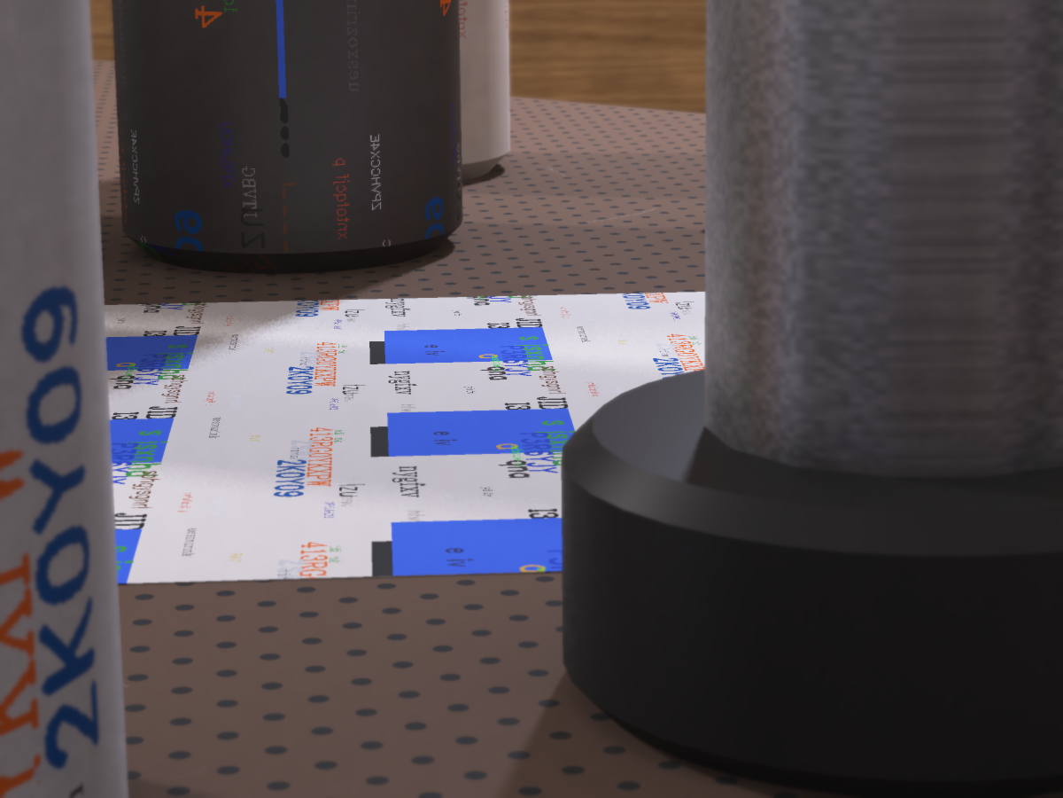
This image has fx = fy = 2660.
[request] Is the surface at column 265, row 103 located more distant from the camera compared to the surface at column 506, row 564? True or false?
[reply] True.
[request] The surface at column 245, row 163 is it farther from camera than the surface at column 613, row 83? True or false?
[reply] False.
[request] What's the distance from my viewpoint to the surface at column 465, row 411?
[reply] 49.7 centimeters.
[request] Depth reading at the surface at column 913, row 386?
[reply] 31.5 centimeters.
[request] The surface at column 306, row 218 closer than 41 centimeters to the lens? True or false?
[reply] False.
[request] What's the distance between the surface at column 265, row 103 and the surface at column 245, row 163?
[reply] 1.5 centimeters.
